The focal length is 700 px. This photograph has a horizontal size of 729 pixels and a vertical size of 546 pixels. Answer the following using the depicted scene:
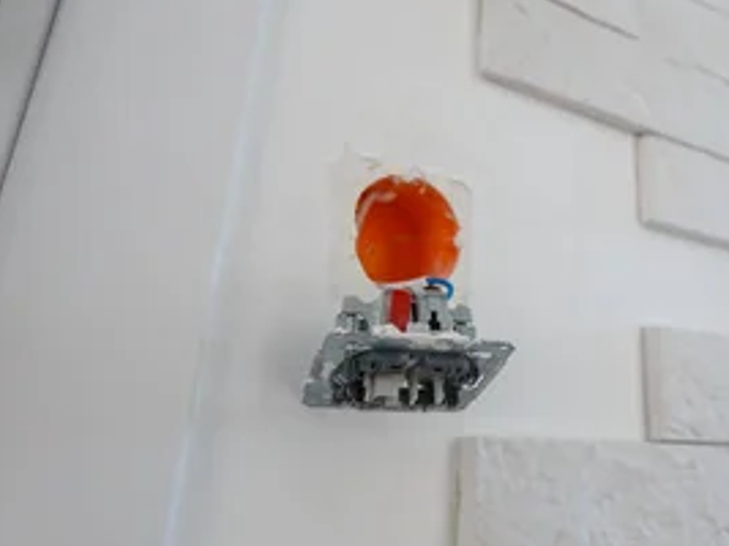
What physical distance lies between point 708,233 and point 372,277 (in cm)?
31

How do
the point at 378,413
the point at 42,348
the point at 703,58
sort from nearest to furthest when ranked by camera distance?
1. the point at 42,348
2. the point at 378,413
3. the point at 703,58

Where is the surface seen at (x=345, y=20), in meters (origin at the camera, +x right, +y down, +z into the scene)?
(-0.01, -0.15, 0.40)

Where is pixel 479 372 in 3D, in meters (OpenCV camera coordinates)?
(0.05, 0.04, 0.33)

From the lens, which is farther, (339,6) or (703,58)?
(703,58)

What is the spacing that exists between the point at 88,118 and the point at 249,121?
0.07 metres

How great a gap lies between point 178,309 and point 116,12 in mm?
143

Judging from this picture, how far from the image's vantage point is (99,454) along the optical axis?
31cm

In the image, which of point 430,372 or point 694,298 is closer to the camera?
point 430,372

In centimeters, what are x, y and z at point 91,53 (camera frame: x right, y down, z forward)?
(-12, -10, 34)

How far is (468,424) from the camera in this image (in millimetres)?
387

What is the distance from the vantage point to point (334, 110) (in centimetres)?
39

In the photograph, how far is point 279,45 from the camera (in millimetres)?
385

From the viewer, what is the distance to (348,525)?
36cm

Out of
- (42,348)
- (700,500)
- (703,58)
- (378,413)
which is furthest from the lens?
(703,58)

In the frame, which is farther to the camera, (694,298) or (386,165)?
(694,298)

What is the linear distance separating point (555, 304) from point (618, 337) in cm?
6

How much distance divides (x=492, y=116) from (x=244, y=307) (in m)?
0.19

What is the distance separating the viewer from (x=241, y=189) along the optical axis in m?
0.36

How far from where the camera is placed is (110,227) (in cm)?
33

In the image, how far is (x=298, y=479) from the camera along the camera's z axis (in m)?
0.35

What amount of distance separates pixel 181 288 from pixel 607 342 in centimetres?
26

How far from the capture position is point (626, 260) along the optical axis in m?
0.46
